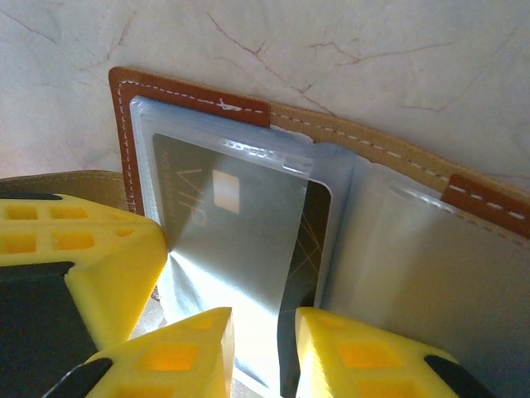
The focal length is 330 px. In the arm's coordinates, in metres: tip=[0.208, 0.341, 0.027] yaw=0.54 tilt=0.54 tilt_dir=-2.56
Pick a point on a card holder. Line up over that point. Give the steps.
Card holder: pixel (439, 234)
Spot straight below the gripper: (270, 316)
Gap right in the image ~ 0.036 m
Gap up in the image ~ 0.038 m
Image right, in the arm's axes = (cos(yaw), sin(yaw)) = (cos(0.54), sin(0.54)) = (0.858, 0.514)
Image up, in the arm's axes = (-sin(yaw), cos(yaw)) = (-0.514, 0.858)
Move = gap right * image right + gap up * image up = 0.036 * (0.858, 0.514) + 0.038 * (-0.514, 0.858) = (0.011, 0.051) m
Target = tip + move = (0.208, 0.341) + (0.011, 0.051) = (0.219, 0.392) m
Length of the move = sqrt(0.011**2 + 0.051**2) = 0.052 m
Already lined up (within 0.02 m)? 0.052 >= 0.02, so no
